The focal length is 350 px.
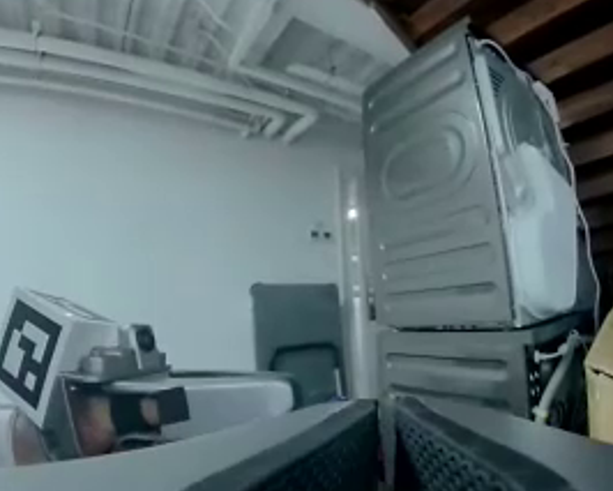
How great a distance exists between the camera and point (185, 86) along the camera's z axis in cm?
216.1

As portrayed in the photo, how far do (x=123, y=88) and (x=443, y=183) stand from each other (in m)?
2.284

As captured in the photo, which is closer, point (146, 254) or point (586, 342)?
point (586, 342)

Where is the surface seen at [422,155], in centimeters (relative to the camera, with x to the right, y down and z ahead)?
(32.0, -25.4, 91.5)

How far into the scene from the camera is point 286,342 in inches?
87.43

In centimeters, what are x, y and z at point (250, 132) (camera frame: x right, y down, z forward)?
(-43.8, -83.0, 256.2)

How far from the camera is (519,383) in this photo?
64.0 centimetres

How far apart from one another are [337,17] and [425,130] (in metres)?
1.094

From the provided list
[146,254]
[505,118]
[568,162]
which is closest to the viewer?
[505,118]

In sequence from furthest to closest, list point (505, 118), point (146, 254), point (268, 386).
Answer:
point (146, 254) > point (505, 118) > point (268, 386)

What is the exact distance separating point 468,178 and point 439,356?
0.470m

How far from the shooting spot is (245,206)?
8.245ft

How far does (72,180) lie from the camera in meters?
2.038

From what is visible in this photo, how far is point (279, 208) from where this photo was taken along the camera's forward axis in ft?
8.615

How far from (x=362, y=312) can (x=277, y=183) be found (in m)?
1.204

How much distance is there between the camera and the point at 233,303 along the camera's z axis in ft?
7.657

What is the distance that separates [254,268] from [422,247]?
1695 mm

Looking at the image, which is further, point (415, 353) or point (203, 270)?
point (203, 270)

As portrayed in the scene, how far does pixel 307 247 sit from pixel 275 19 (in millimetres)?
1576

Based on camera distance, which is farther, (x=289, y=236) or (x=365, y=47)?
(x=289, y=236)

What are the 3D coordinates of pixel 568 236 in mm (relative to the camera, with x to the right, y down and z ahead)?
(693, -17, 761)

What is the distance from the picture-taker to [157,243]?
2.206 meters

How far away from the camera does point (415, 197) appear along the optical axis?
93.4 cm
